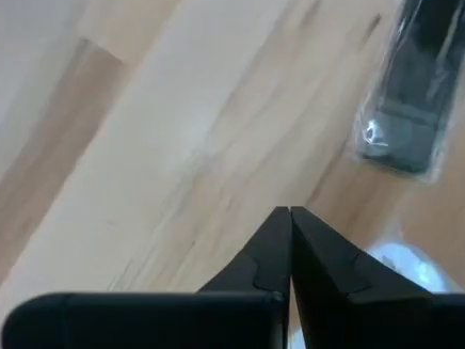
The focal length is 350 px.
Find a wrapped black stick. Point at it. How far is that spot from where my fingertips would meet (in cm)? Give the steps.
Where the fingertips would meet: at (294, 222), depth ≈ 11.0 cm
Wrapped black stick: at (421, 96), depth ≈ 14.8 cm
Ahead = object depth − fingertip depth = 14.8 − 11.0 = 3.8 cm
Right of the fingertips ≈ 5.9 cm
Down from the fingertips ≈ -4.7 cm
Distance = √(ahead² + right² + down²) = √(3.8² + 5.9² + (-4.7)²) = 8.4 cm
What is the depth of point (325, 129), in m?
0.151
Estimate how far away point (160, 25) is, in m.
0.158
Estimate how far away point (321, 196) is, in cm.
15.1
